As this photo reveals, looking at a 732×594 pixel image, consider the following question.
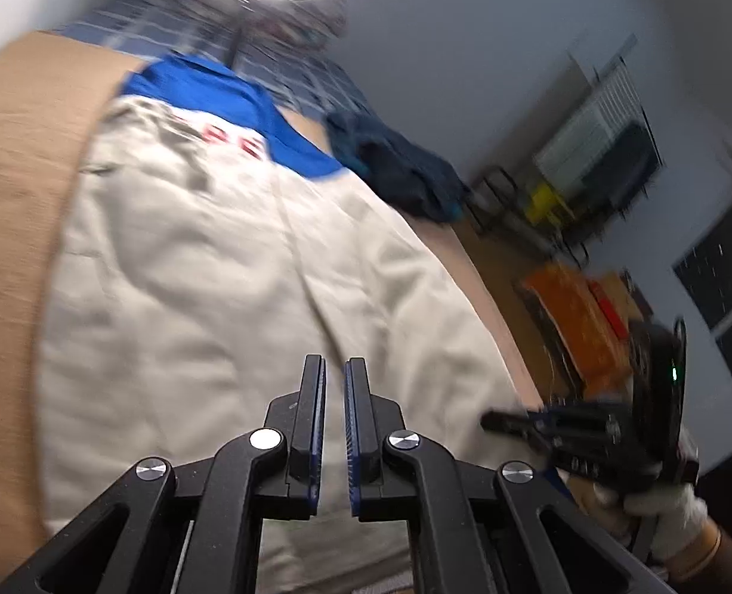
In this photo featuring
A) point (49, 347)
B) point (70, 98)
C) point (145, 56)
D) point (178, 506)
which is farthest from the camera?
point (145, 56)

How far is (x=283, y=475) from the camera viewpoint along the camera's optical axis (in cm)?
7.2

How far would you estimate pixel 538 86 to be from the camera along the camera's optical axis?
6.418 ft

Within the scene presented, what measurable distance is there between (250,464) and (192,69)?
0.66 metres

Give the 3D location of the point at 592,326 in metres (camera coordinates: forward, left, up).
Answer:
(1.609, -1.135, -0.157)

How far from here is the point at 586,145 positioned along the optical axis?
1.93 m

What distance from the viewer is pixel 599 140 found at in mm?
1910

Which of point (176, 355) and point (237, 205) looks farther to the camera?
point (237, 205)

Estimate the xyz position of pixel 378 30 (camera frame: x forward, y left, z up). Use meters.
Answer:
(1.462, -0.092, 1.282)

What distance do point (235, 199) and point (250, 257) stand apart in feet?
0.29

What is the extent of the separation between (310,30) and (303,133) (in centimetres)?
68.8

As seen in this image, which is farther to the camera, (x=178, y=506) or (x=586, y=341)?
(x=586, y=341)

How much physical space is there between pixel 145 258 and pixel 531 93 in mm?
2508

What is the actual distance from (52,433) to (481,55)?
2289 millimetres

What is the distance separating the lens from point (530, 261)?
2639 millimetres

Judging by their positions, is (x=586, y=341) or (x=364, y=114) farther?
(x=586, y=341)

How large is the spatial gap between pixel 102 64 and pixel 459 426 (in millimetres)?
710

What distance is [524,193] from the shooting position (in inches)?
89.25

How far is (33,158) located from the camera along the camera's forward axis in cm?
24.8

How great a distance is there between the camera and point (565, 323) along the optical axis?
172.0 centimetres

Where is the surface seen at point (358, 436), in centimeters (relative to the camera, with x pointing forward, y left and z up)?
(8.4, 0.1, -3.3)

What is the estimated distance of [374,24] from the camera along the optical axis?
1429 mm

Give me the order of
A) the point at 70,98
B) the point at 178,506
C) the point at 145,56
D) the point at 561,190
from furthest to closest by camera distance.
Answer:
the point at 561,190 > the point at 145,56 > the point at 70,98 > the point at 178,506
